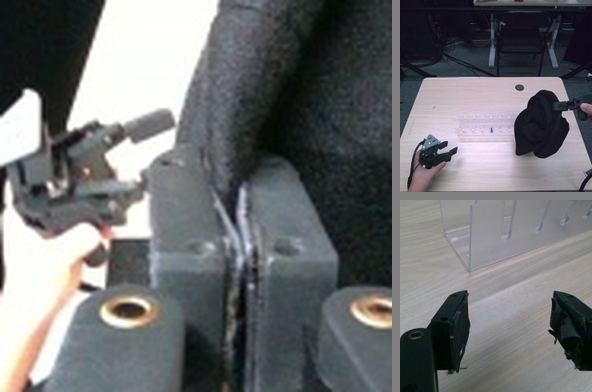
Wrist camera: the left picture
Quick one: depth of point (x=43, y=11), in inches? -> 53.4 inches
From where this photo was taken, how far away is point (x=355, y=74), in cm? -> 13.4 centimetres
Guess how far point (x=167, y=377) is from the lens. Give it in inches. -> 2.5 inches
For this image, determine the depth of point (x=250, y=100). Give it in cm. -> 10.7 centimetres
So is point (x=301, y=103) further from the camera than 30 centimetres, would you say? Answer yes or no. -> no
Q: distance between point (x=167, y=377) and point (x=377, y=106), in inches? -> 3.3 inches
